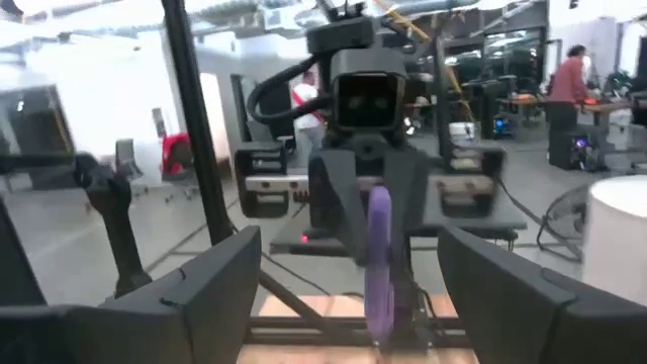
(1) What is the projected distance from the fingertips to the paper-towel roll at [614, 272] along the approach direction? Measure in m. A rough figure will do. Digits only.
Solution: 0.15
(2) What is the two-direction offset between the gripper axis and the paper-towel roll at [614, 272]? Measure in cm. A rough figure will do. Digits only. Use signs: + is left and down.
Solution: [-26, 12]
